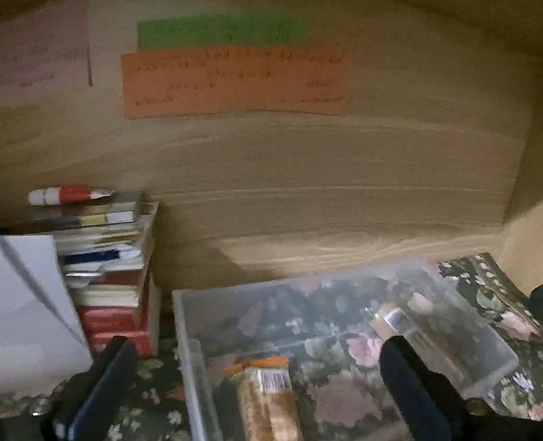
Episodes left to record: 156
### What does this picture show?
It shows a clear plastic bin holding two packaged items on a floral cloth, beside a stack of books and in front of a wooden panel with paper notes on it.

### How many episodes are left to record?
156 episodes

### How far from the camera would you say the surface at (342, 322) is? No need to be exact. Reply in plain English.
About 33 centimeters from the camera.

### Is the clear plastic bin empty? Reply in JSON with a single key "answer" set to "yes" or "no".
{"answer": "no"}

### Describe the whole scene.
A clear plastic bin sits on a dark floral cloth, with two packaged items inside it, and black gripper fingers reach in from the bottom of the view. To the left is a stack of books and papers with a red and white pen or marker on top. Behind them is a wooden panel with coloured paper notes stuck to it.

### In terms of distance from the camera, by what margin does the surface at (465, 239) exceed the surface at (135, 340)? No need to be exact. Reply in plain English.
Approximately 18 centimeters.

